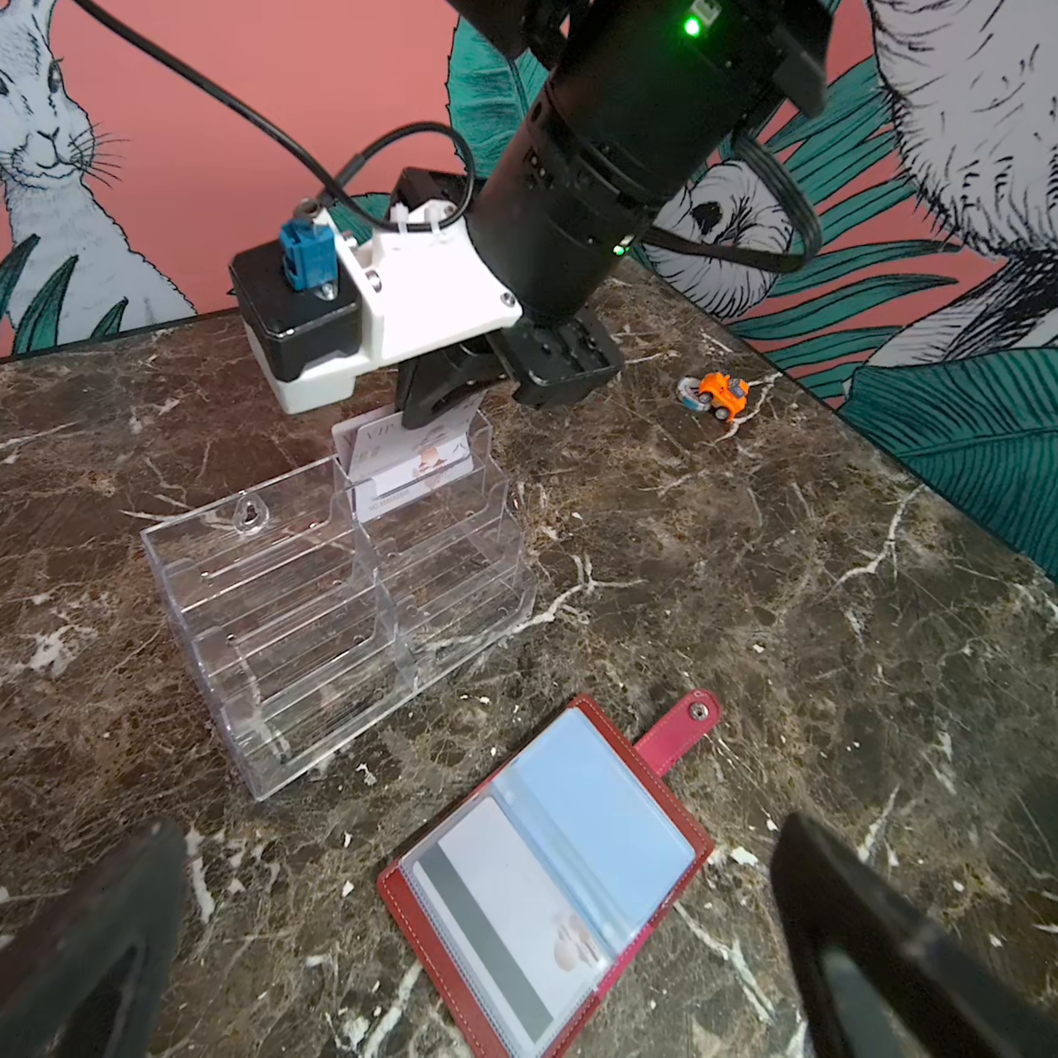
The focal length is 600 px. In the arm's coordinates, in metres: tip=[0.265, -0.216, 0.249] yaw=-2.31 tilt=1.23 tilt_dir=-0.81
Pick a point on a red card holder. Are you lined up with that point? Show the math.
Red card holder: pixel (688, 722)
Spot straight below the gripper: (372, 1017)
Offset right in the picture ≈ 0.172 m
Offset up in the picture ≈ 0.130 m
Picture right, in the arm's axes = (cos(yaw), sin(yaw)) = (cos(-2.31), sin(-2.31)) = (-0.674, -0.739)
Picture up, in the arm's axes = (-sin(yaw), cos(yaw)) = (0.739, -0.674)
Move = offset right × picture right + offset up × picture up = 0.172 × (-0.674, -0.739) + 0.130 × (0.739, -0.674) = (-0.020, -0.215) m
New position = tip + move = (0.265, -0.216) + (-0.020, -0.215) = (0.245, -0.431) m
Distance to move = √((-0.020)² + (-0.215)²) = 0.216 m
Lined up (within 0.02 m)? 0.216 ≥ 0.02, so no
